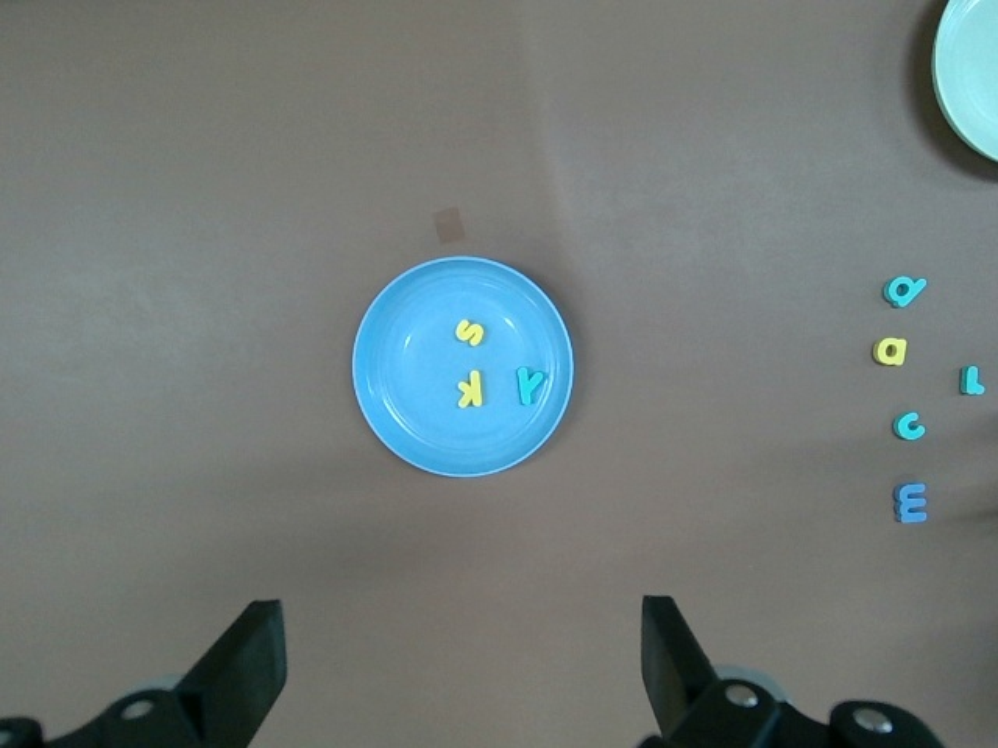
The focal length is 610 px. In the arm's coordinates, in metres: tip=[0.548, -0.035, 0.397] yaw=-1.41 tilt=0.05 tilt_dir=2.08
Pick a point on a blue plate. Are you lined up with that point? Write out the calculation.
Blue plate: pixel (406, 421)
Spot straight below the gripper: (511, 403)
Error right in the image ≈ -0.099 m
Error up in the image ≈ -0.014 m
Image right, in the arm's axes = (cos(yaw), sin(yaw)) = (cos(-1.41), sin(-1.41)) = (0.160, -0.987)
Image up, in the arm's axes = (-sin(yaw), cos(yaw)) = (0.987, 0.160)
Move = error right × image right + error up × image up = -0.099 × (0.160, -0.987) + (-0.014) × (0.987, 0.160) = (-0.030, 0.095) m
Target = tip + move = (0.548, -0.035) + (-0.030, 0.095) = (0.518, 0.060) m
Length of the move = √((-0.030)² + 0.095²) = 0.100 m
Lined up (within 0.02 m)? 0.100 ≥ 0.02, so no
